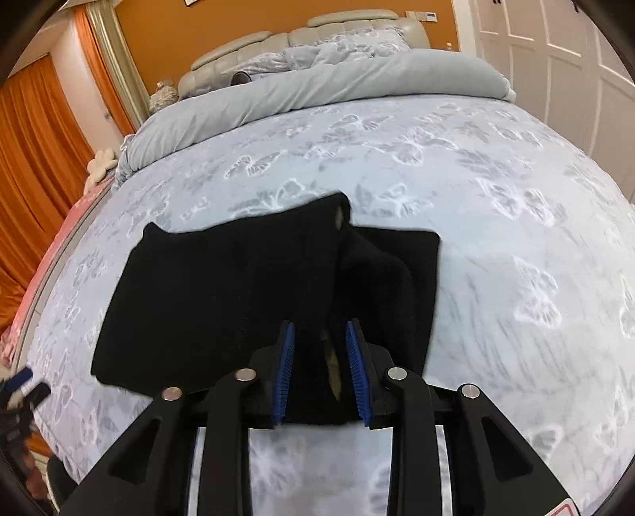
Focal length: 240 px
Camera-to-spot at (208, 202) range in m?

The camera sees the spot at (208, 202) at a depth of 0.413 meters.

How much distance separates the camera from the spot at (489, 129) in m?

The estimated depth of the spot at (489, 129) from the camera is 0.380 meters.

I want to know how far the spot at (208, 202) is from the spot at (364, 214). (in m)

The spot at (364, 214) lies at a distance from the spot at (208, 202) of about 0.293 meters.

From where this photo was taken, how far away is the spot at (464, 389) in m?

The z-distance from the camera to the spot at (464, 389) is 0.064 meters.

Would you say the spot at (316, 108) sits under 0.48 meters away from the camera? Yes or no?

no

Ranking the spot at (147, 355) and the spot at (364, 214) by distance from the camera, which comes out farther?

From the camera's viewpoint, the farther of the spot at (147, 355) and the spot at (364, 214) is the spot at (364, 214).

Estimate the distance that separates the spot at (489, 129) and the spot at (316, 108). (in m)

A string stretched from the spot at (489, 129) to the spot at (316, 108) would measure 0.523 meters.

